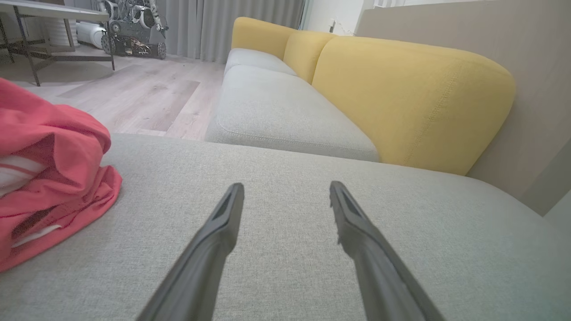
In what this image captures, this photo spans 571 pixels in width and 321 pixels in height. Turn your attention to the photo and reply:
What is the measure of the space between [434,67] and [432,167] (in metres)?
0.308

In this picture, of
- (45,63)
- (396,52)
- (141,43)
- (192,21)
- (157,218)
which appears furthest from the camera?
(192,21)

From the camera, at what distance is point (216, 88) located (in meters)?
2.129

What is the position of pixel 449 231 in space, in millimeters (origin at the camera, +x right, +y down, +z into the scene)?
(261, 97, 338)

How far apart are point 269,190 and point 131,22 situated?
3.320m

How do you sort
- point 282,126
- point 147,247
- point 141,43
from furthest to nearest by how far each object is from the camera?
point 141,43
point 282,126
point 147,247

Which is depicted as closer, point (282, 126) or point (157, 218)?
point (157, 218)

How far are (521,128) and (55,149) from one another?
1033 mm

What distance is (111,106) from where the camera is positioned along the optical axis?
1300 mm

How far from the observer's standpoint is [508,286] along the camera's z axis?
273 mm

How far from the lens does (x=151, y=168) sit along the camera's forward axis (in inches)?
12.83

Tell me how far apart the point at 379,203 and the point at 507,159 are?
0.632 m

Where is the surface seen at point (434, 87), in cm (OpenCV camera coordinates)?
(43.0, -24.0, 61.4)

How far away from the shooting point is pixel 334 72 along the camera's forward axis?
4.024ft

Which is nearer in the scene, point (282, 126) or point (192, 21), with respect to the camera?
point (282, 126)

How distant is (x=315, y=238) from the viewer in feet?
0.883

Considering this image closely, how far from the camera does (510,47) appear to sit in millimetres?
667

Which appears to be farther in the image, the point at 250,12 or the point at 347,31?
the point at 250,12

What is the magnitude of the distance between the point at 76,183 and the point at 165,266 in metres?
0.118

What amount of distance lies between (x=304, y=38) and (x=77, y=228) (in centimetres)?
205.5

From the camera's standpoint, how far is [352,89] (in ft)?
3.350

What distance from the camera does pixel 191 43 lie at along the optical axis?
3121 millimetres

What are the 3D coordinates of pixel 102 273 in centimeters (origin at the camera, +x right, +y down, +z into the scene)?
(-16.4, 9.3, 18.8)
